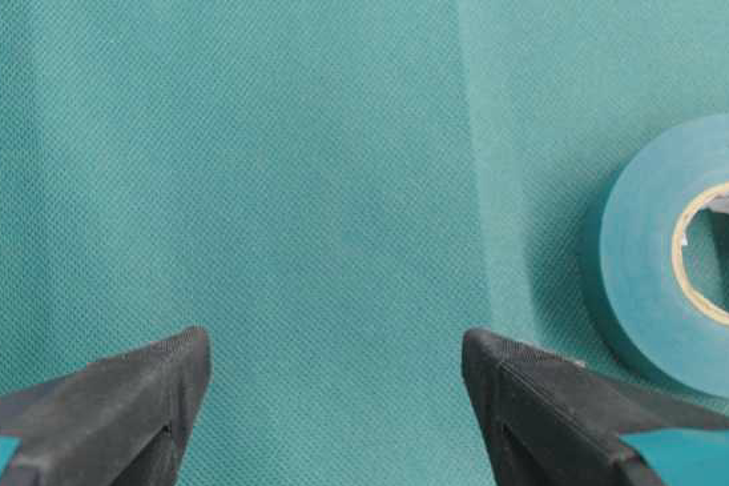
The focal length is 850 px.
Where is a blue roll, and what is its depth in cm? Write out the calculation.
Location: (649, 313)
Endpoints: (663, 133), (663, 378)
Size in the image = 378 - 133 = 245 px
Physical size ~ 6.2 cm
Depth = focal length * physical size / size in the image = 850 * 6.2 / 245 = 21.5 cm
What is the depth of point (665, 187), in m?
0.211
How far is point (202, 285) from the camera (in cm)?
22.7
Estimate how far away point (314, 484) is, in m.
0.222
